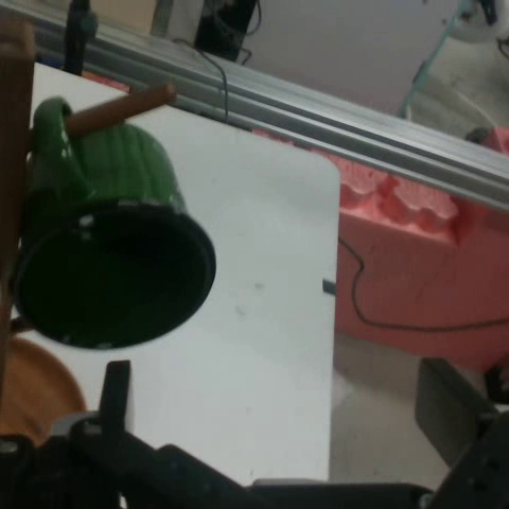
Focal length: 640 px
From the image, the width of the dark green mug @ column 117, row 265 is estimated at 79 mm.
